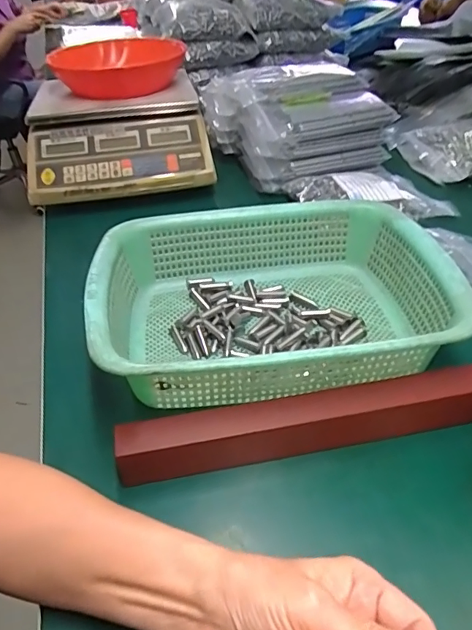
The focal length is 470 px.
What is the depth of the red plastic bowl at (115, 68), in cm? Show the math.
Edges: (46, 63), (185, 54)
True span ≈ 22.5 cm
Span in pixels = √((185 - 46)² + (63 - 54)²) = 139 px
Distance = focal length · true span / span in pixels = 470 · 22.5 / 139 = 76.1 cm
